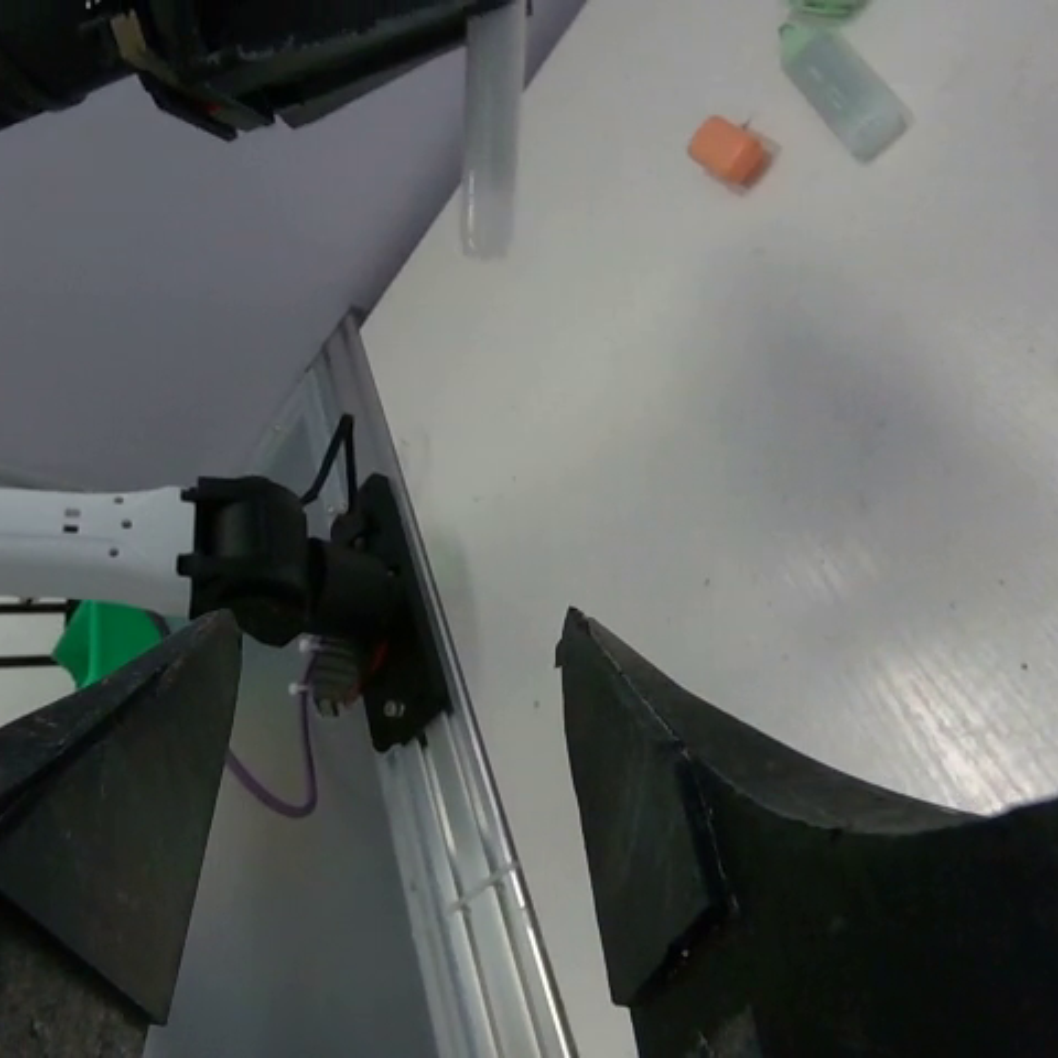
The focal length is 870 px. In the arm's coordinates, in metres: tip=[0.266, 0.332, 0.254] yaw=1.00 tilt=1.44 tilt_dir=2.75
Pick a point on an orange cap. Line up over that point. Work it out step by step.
Orange cap: pixel (726, 148)
Where the gripper would land: (1006, 791)
Gap right in the image ≈ -0.031 m
Gap up in the image ≈ 0.311 m
Image right, in the arm's axes = (cos(yaw), sin(yaw)) = (cos(1.00), sin(1.00)) = (0.540, 0.841)
Image up, in the arm's axes = (-sin(yaw), cos(yaw)) = (-0.841, 0.540)
Move = gap right × image right + gap up × image up = -0.031 × (0.540, 0.841) + 0.311 × (-0.841, 0.540) = (-0.278, 0.142) m
Target = tip + move = (0.266, 0.332) + (-0.278, 0.142) = (-0.012, 0.474) m
Length of the move = √((-0.278)² + 0.142²) = 0.312 m
Lined up before moving (within 0.02 m)? 0.312 ≥ 0.02, so no
